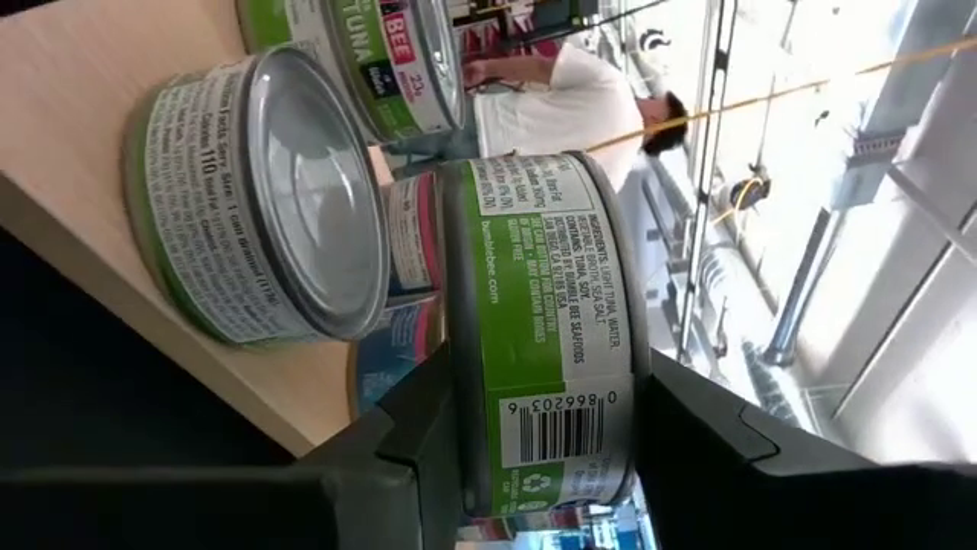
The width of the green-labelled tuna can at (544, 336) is three centimetres.
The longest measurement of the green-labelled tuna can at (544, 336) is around seven centimetres.
